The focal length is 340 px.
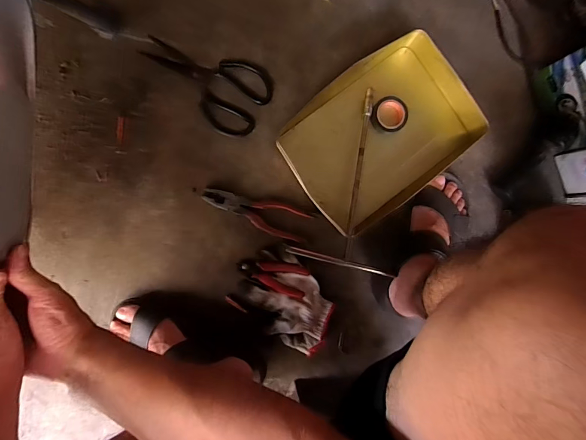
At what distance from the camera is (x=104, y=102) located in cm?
55.4

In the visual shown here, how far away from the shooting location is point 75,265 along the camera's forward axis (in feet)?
1.836

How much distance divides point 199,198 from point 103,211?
0.509 ft

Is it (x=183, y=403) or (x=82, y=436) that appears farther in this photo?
(x=82, y=436)

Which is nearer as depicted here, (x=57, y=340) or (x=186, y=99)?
(x=57, y=340)

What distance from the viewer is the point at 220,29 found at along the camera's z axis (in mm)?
575

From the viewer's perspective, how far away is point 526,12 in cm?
60.0

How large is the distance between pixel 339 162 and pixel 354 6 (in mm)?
268

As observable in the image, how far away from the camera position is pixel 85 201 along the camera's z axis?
0.557 metres

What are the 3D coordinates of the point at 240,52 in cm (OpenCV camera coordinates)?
(-9.0, -28.9, 58.0)

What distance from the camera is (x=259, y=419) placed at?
0.282 metres

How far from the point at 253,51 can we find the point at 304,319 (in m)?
0.463

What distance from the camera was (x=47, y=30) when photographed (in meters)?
0.558

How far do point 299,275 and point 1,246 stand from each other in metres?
0.384

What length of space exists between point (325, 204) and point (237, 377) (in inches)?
13.49

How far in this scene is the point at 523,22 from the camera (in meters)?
0.602

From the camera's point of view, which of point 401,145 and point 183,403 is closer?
point 183,403

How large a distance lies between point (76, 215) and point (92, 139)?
5.00 inches

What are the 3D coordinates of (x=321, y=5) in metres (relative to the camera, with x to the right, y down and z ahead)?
(0.049, -0.365, 0.571)

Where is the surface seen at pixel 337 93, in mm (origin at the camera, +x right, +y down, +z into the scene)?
(76, -215, 567)

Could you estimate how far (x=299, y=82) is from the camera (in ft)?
1.874
